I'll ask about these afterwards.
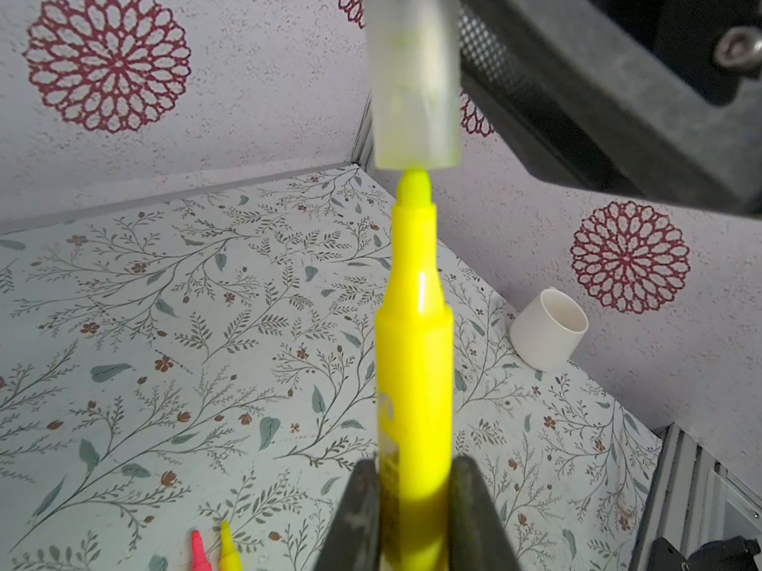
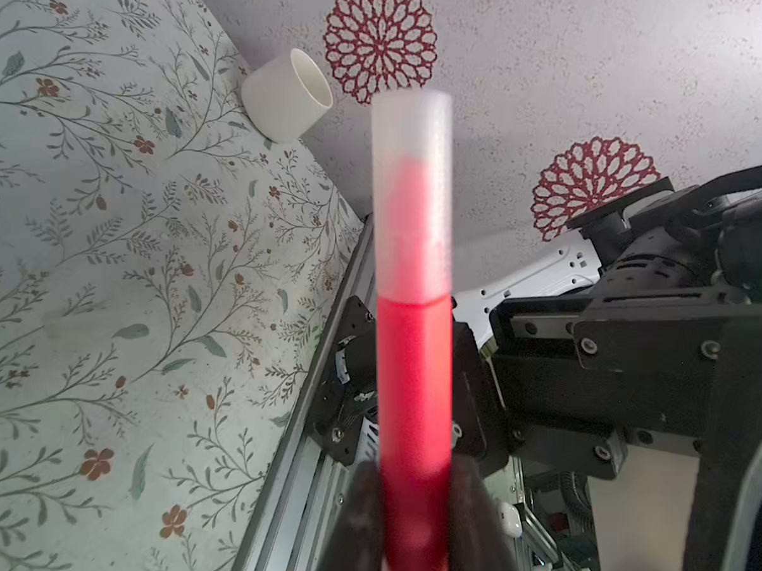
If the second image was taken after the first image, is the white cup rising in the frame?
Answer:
yes
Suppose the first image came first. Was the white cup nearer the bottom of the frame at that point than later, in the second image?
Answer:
yes
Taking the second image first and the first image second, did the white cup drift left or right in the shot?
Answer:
right
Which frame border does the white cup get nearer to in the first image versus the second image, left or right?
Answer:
right
